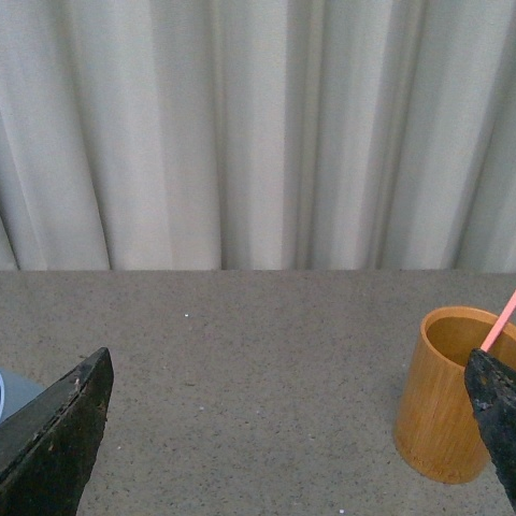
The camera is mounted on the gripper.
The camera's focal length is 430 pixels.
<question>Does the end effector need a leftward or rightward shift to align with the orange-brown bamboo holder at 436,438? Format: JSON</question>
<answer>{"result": "right"}</answer>
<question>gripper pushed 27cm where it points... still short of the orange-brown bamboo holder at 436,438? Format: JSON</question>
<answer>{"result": false}</answer>
